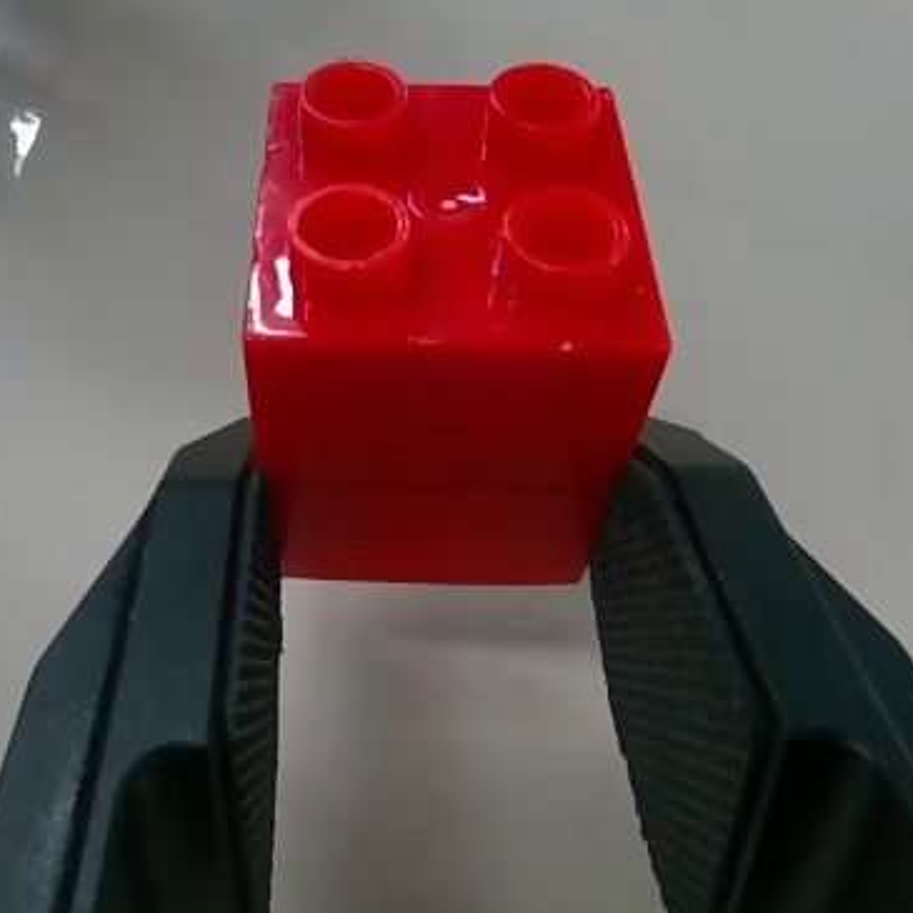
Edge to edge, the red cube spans 1.2 inches.
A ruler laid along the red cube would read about 1.8 inches.
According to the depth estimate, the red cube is 2.8 inches from the camera.
